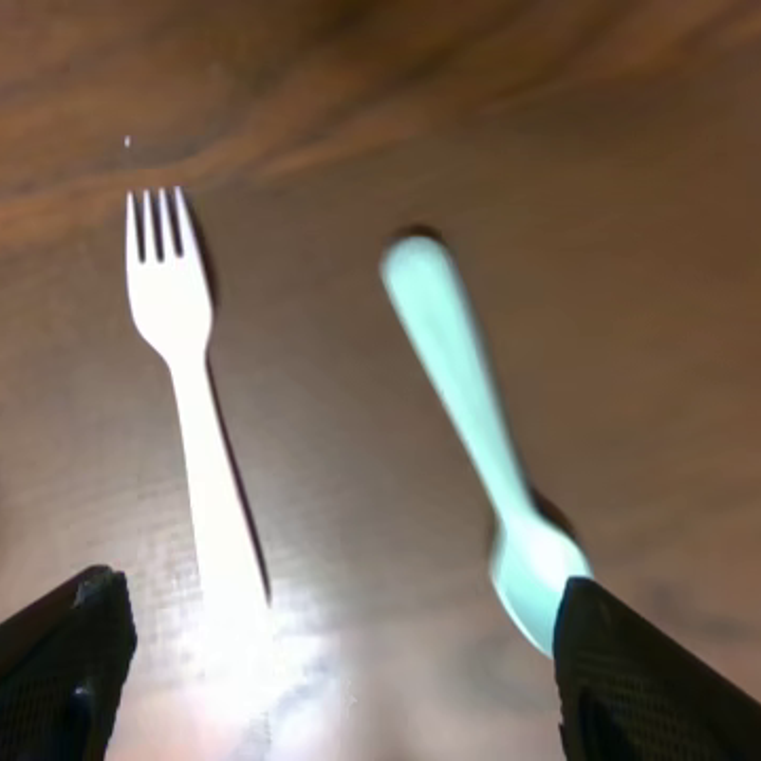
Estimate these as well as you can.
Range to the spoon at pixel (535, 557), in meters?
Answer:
Around 0.243 m.
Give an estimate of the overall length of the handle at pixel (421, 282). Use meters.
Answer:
I'd guess 0.103 m.
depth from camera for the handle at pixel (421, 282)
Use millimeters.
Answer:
The camera is 223 mm from the handle at pixel (421, 282).
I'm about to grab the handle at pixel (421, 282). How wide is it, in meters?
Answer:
0.019 m, roughly.
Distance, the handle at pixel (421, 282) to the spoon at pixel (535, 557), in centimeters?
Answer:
Roughly 10.6 cm in a straight line.
